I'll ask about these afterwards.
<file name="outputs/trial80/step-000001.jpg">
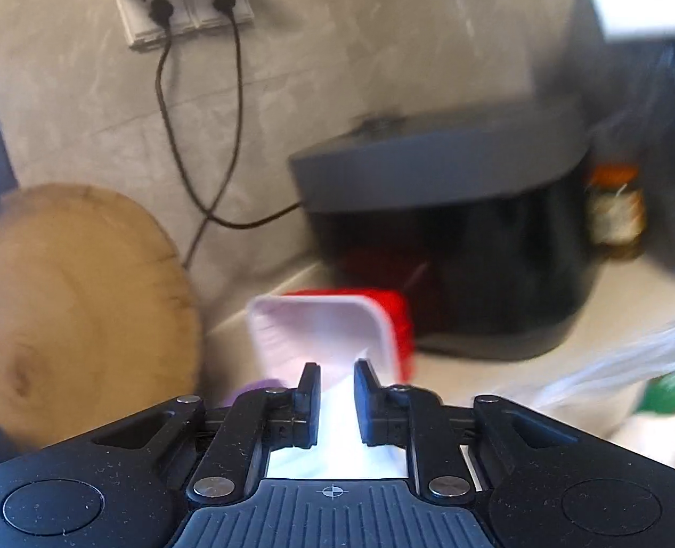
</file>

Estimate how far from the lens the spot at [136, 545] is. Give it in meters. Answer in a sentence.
Looking through the camera, the spot at [136, 545] is about 0.043 metres away.

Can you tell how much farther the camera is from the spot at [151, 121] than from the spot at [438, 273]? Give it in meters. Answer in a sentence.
Measured from the camera, the spot at [151, 121] sits behind the spot at [438, 273] by 0.117 metres.

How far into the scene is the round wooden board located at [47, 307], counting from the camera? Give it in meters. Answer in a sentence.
The round wooden board located at [47, 307] lies at roughly 0.312 metres from the camera.

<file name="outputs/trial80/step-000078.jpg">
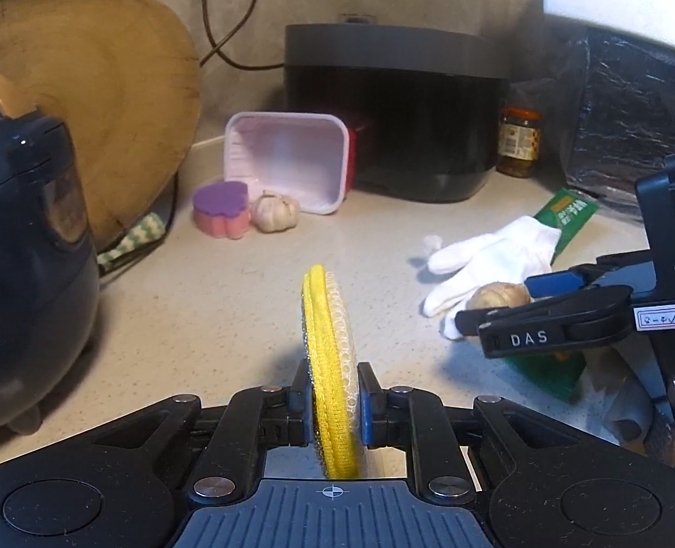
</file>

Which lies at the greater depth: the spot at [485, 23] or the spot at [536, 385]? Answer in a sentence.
Checking the spot at [485, 23] against the spot at [536, 385], the farther from the camera turns out to be the spot at [485, 23].

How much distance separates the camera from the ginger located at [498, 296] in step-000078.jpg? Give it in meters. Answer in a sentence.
The ginger located at [498, 296] in step-000078.jpg sits 0.260 metres from the camera.

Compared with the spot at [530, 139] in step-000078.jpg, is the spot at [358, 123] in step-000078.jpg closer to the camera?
yes

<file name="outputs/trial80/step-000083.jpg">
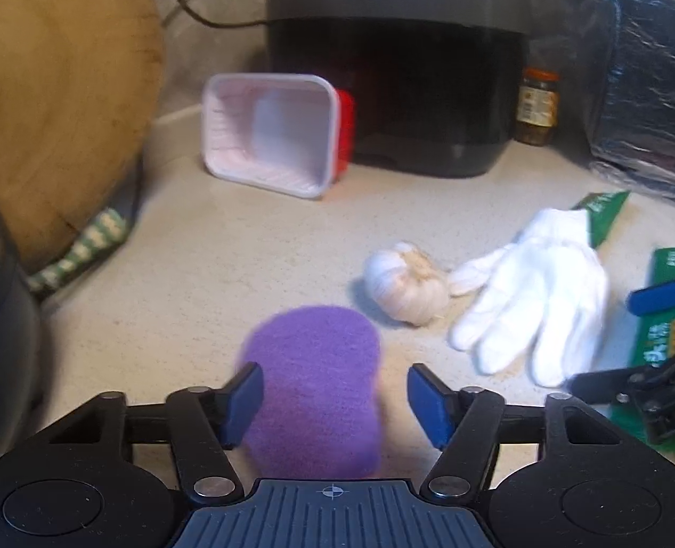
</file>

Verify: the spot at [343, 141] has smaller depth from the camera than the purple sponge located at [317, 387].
no

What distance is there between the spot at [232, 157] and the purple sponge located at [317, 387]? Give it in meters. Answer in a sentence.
As the crow flies, the spot at [232, 157] to the purple sponge located at [317, 387] is 0.329 metres.

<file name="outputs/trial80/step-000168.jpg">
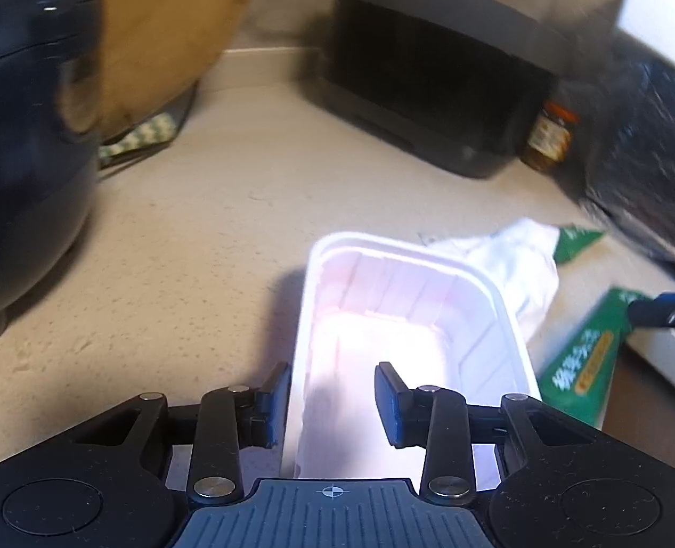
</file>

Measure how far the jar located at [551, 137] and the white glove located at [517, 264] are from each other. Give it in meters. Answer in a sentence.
The direct distance between the jar located at [551, 137] and the white glove located at [517, 264] works out to 0.378 metres.

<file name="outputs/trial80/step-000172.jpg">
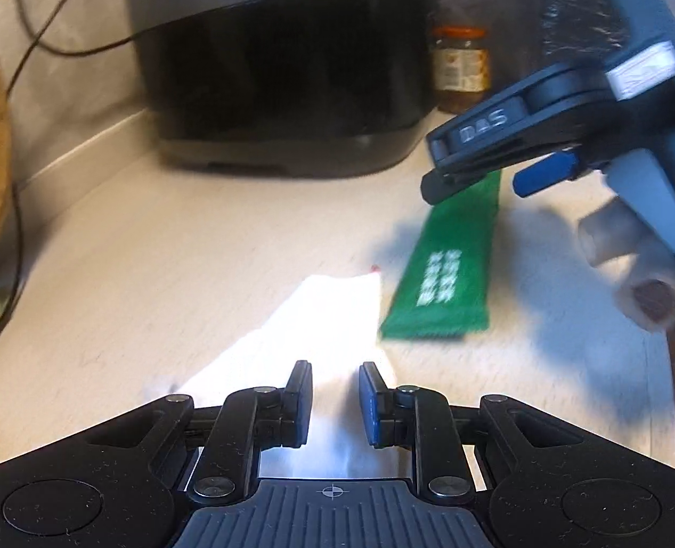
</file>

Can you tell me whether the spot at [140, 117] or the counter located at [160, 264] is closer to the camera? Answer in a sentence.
Depth-wise, of the spot at [140, 117] and the counter located at [160, 264], the nearer is the counter located at [160, 264].

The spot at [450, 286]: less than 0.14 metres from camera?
no

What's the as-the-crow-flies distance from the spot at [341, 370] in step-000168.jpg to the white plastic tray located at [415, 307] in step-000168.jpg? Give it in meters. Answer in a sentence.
distance from the spot at [341, 370] in step-000168.jpg to the white plastic tray located at [415, 307] in step-000168.jpg is roughly 0.061 metres

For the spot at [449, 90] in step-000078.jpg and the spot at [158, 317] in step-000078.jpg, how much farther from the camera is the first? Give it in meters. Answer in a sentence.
Depth-wise, the spot at [449, 90] in step-000078.jpg exceeds the spot at [158, 317] in step-000078.jpg by 0.120 metres.

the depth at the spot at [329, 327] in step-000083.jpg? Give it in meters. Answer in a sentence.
The camera's distance to the spot at [329, 327] in step-000083.jpg comes out to 0.237 metres.

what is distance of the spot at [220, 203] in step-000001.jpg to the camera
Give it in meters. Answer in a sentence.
The depth of the spot at [220, 203] in step-000001.jpg is 0.501 metres.

